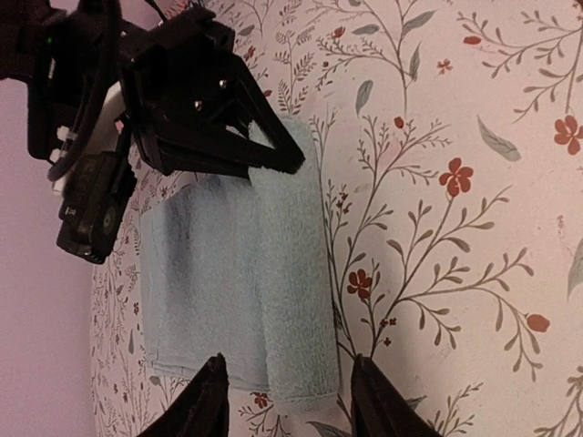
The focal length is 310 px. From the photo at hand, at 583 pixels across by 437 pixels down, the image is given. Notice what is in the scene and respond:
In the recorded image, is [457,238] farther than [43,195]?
No

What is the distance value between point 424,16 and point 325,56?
82 mm

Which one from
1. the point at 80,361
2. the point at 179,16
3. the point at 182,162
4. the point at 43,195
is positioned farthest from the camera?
the point at 43,195

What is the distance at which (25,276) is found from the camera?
1.336 feet

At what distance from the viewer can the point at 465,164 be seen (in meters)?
0.134

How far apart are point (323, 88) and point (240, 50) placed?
0.159 metres

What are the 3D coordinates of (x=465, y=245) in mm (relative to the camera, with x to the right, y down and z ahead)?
(81, 14, 126)

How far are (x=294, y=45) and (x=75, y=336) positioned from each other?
575mm

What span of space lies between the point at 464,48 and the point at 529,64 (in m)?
0.041

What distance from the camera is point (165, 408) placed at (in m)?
0.248

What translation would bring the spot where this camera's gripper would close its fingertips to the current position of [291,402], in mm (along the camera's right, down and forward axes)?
(1, 33, 29)

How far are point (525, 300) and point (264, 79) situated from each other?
0.838 ft

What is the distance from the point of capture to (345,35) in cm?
20.9

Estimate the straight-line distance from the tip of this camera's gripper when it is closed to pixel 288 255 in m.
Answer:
0.064

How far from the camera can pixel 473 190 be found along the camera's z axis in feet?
0.422

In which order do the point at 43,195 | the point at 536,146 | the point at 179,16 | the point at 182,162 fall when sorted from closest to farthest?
the point at 536,146 → the point at 179,16 → the point at 182,162 → the point at 43,195

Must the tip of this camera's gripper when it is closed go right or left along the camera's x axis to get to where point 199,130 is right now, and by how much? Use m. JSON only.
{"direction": "left", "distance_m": 0.046}

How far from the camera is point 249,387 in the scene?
183 millimetres

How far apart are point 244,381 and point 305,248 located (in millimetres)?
106

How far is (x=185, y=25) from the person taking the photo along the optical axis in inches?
5.48

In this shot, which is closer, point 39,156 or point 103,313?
point 39,156

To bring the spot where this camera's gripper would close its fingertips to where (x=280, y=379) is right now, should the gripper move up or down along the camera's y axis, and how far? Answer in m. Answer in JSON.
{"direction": "down", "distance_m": 0.023}

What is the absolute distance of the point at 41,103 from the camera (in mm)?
162

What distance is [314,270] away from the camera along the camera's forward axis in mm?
153

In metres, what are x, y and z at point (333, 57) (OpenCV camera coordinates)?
(0.034, -0.117, 0.211)

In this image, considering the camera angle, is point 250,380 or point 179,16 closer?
point 179,16

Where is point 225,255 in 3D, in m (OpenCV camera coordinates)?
(-0.045, 0.030, 0.218)
